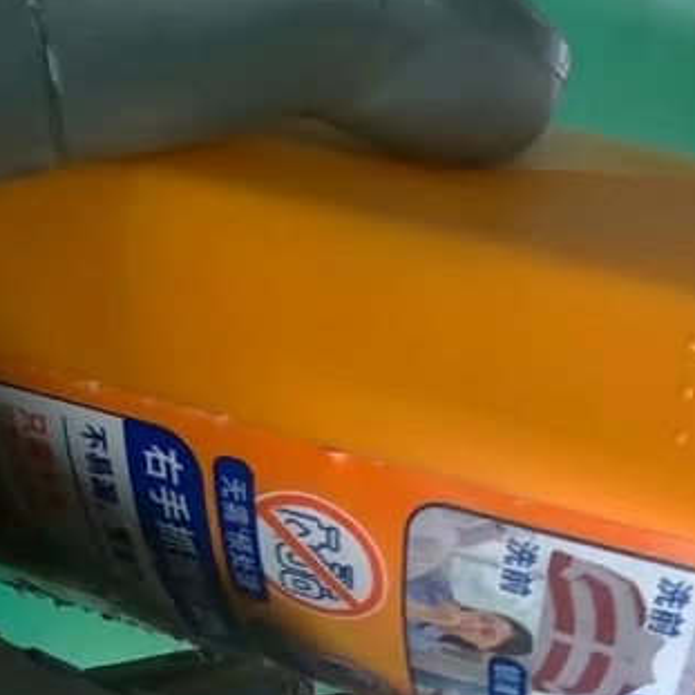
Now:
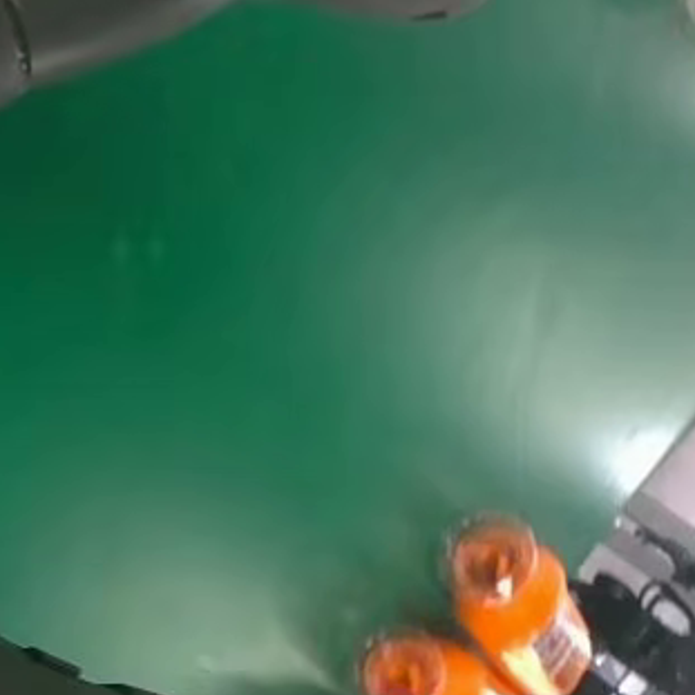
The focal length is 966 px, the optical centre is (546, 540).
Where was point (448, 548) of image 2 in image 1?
out of view
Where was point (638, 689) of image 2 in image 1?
out of view
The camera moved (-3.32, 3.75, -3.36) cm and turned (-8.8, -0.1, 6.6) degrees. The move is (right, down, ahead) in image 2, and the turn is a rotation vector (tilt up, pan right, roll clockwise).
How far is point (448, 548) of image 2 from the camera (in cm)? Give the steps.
Same point in image 1: out of view, so can't triangulate
Depth ≈ 57.6 cm
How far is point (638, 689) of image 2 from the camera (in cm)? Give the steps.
Same point in image 1: out of view, so can't triangulate
Depth ≈ 188.1 cm
